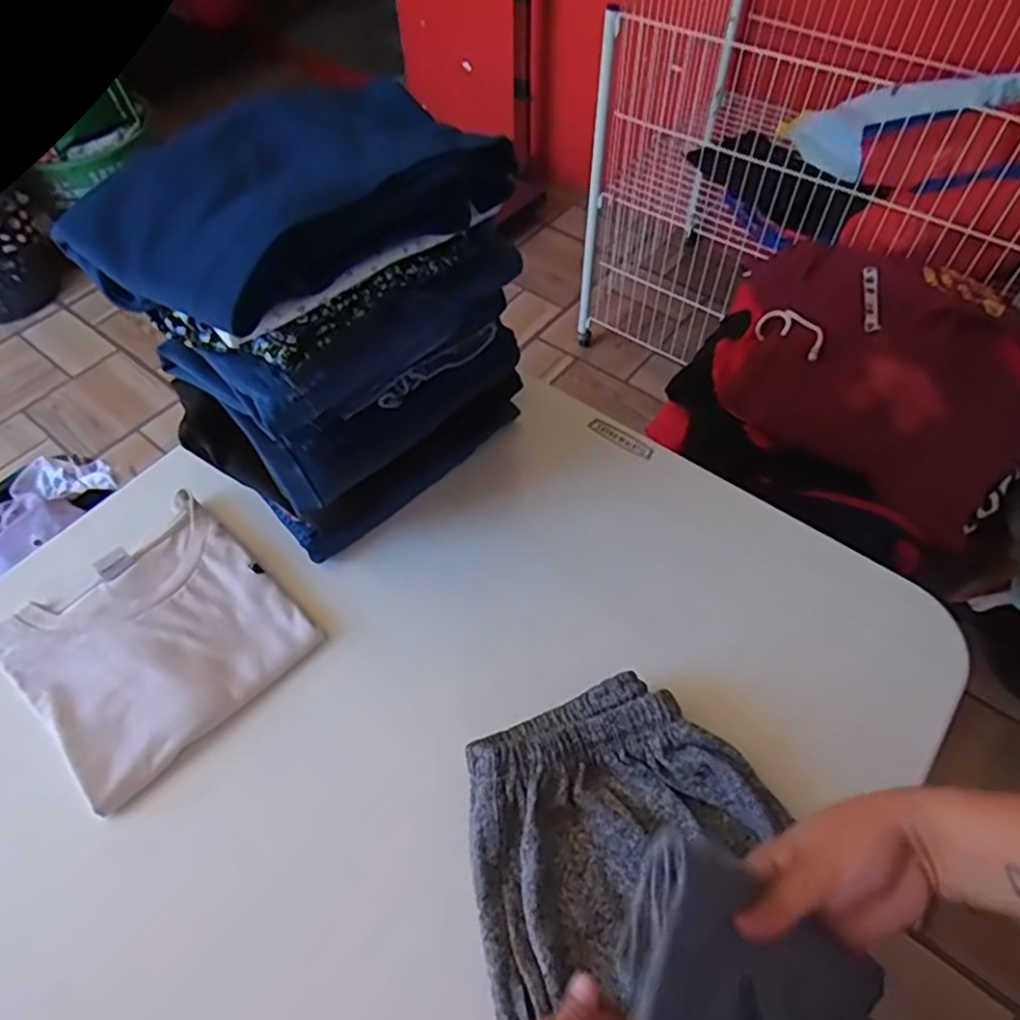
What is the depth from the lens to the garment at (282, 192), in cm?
46.8
